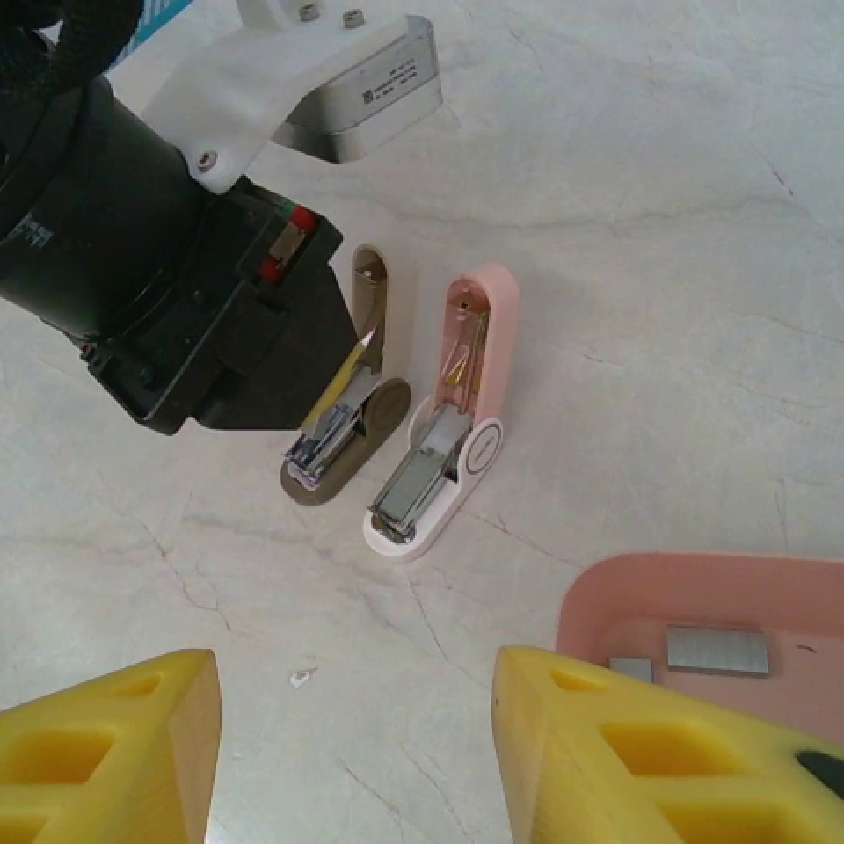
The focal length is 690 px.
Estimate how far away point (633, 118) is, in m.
0.337
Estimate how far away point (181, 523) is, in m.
0.310
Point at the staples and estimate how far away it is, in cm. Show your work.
Pixel: (718, 649)
Endpoints: (717, 673), (719, 628)
Span in pixels = √((719 − 717)² + (673 − 628)²) = 45 px
Real span ≈ 1.3 cm
Distance from the camera = focal length × real span / span in pixels = 690 × 1.3 / 45 = 19.9 cm
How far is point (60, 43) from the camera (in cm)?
11.6
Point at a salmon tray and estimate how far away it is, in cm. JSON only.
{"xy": [704, 570], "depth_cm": 18.8}
